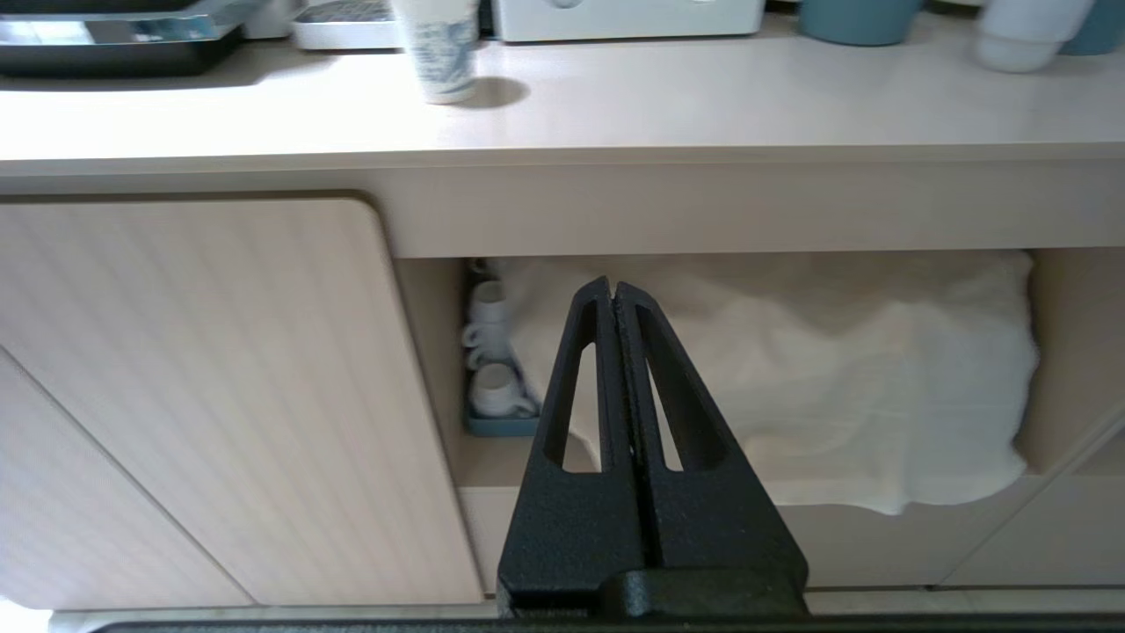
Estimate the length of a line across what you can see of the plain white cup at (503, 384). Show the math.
True span ≈ 7.4 cm
Edge pixels: (503, 364), (503, 417)
Apparent span = 417 - 364 = 53 px
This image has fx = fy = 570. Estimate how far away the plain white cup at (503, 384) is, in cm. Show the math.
Distance = focal length × true span / apparent span = 570 × 7.4 / 53 = 79.6 cm
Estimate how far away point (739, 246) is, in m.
0.498
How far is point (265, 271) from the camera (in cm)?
49.7
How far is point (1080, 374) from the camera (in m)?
0.718
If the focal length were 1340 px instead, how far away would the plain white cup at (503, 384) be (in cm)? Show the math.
Distance = focal length × true span / apparent span = 1340 × 7.4 / 53 = 187.1 cm
